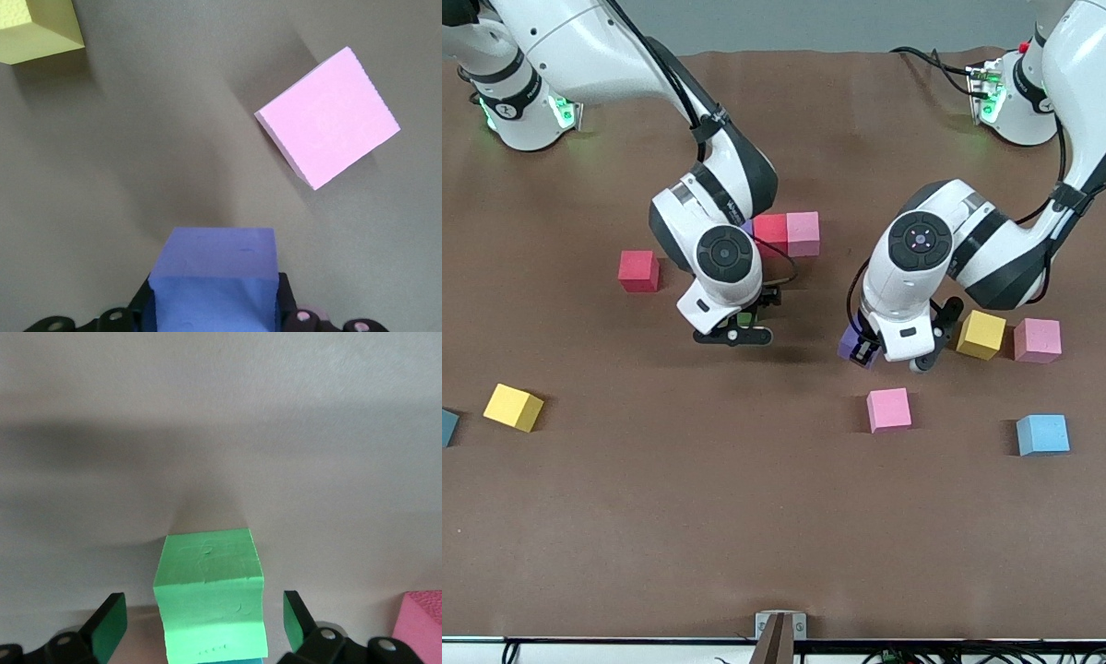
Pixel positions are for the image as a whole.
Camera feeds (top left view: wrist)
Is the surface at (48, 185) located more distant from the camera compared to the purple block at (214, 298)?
Yes.
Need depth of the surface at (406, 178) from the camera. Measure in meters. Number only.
0.243
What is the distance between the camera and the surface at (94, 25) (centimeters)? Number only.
24.3
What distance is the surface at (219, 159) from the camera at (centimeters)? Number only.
25.0
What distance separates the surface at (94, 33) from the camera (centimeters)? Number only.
24.4
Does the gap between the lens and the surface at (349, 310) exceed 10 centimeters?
Yes.
